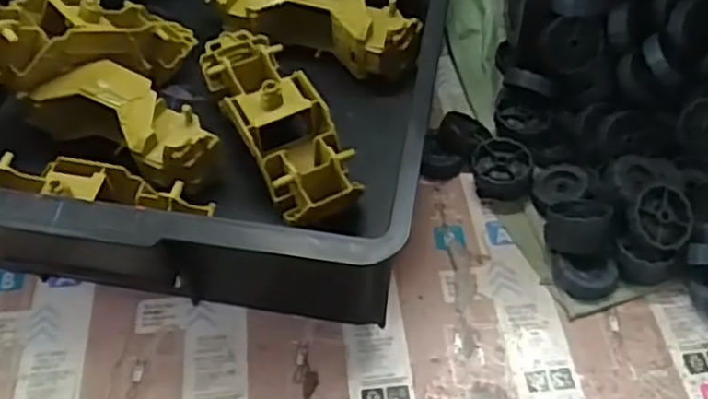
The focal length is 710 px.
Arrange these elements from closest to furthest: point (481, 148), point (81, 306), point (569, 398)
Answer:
point (569, 398) < point (81, 306) < point (481, 148)

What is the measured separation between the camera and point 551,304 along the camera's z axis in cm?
43.9

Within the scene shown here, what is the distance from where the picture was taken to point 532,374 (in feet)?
1.352

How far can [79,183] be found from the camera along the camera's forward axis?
433 mm

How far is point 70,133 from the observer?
0.522 m

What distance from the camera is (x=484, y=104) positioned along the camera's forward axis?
1.796 ft

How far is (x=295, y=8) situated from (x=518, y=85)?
0.180 metres

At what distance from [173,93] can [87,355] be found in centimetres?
22.4

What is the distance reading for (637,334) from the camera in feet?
1.404

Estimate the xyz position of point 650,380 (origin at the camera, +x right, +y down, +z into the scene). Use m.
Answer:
(0.171, 0.104, 0.409)

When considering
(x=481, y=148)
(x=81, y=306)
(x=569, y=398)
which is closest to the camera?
(x=569, y=398)

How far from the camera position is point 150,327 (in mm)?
433

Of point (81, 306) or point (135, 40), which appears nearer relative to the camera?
point (81, 306)

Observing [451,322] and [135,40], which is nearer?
[451,322]

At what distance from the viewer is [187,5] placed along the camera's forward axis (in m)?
0.616

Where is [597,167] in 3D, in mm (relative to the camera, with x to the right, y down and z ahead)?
(160, -21, 466)

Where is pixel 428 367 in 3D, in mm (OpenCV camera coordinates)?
(44, 99, 418)

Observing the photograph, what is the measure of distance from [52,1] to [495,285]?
361mm

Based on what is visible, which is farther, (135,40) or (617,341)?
(135,40)

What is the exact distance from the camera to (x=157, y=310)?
439 millimetres

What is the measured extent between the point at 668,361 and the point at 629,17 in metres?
0.225

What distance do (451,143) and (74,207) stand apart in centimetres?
25.8

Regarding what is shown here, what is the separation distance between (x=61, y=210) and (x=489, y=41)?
1.212ft
